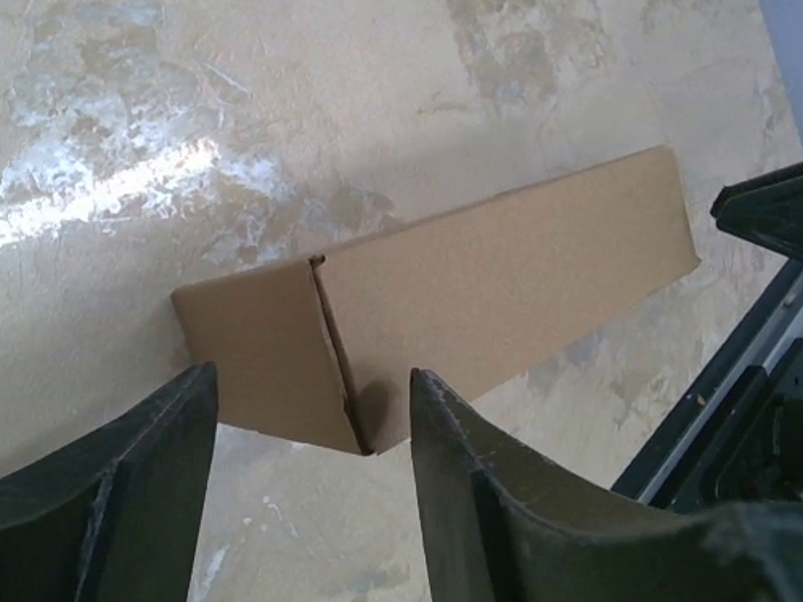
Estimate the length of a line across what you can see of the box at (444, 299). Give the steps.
Actual size ≈ 5.1 cm
Edge pixels: (421, 220), (474, 398)
Size in the image = √((474 - 421)² + (398 - 220)²) = 186 px
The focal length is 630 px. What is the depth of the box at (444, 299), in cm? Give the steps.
Depth = focal length · actual size / size in the image = 630 · 5.1 / 186 = 17.3 cm
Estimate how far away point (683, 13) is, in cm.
46.1
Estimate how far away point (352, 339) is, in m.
0.15
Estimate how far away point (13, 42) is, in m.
0.20
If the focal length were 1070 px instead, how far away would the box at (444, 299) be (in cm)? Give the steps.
Depth = focal length · actual size / size in the image = 1070 · 5.1 / 186 = 29.3 cm
